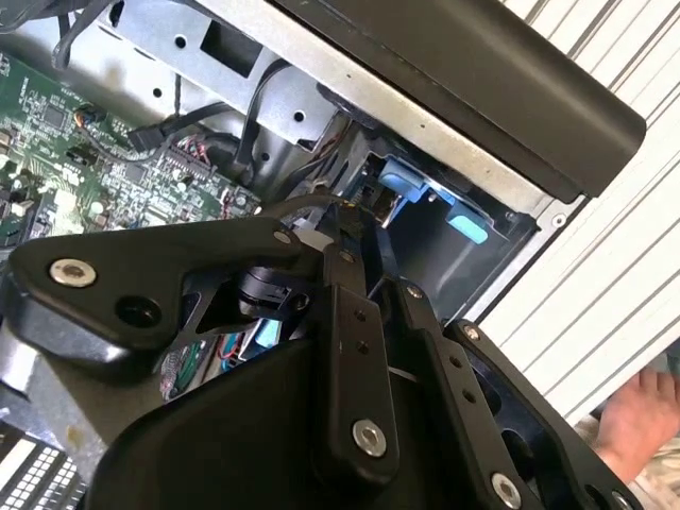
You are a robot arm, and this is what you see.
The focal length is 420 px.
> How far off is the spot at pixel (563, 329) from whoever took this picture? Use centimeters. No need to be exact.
38 centimeters.
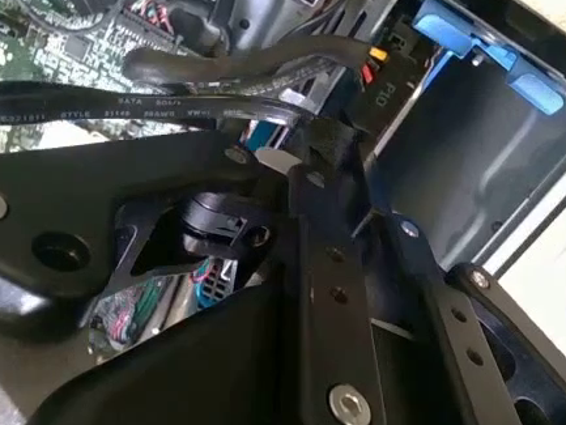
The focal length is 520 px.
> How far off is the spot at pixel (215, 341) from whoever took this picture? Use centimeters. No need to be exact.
8 centimeters.
